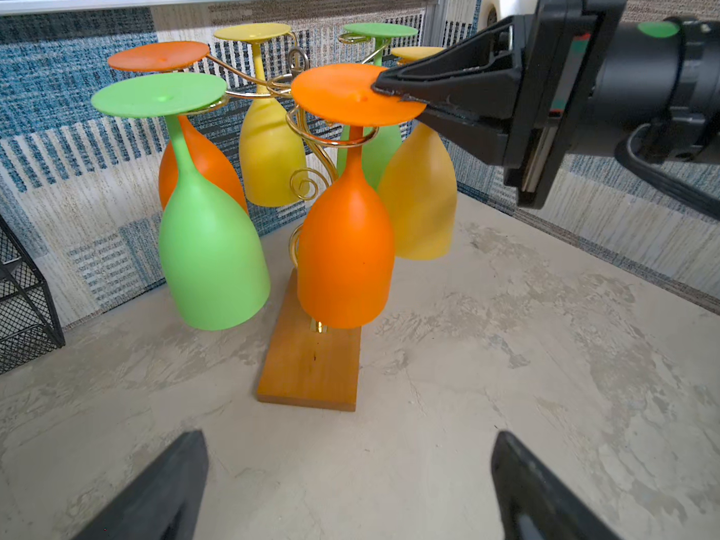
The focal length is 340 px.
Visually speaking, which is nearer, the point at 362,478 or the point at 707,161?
the point at 707,161

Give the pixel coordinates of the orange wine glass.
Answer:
(344,255)

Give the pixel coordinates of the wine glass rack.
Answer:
(313, 367)

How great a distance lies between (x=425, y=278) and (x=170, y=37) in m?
0.50

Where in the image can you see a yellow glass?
[270,153]

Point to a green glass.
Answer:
[213, 260]

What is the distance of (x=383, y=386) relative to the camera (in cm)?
45.4

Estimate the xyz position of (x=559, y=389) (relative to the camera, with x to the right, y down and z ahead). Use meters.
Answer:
(0.256, 0.144, 0.466)

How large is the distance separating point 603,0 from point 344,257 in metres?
0.18

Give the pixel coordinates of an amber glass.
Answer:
[421, 201]

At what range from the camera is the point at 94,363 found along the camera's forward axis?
45.2cm

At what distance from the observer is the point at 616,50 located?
14.9 centimetres

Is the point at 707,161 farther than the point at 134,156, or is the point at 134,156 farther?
the point at 134,156

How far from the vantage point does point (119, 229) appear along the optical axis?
50.0 cm

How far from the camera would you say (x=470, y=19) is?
68.6cm

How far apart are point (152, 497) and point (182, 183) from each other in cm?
20.7

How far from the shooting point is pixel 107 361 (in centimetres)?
45.7

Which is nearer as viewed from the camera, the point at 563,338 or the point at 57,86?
the point at 57,86

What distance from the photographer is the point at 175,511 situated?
7.6 cm

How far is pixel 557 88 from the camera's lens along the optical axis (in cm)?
14.9

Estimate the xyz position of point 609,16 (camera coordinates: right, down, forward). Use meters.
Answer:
(0.092, -0.087, 0.127)

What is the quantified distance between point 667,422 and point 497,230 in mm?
376
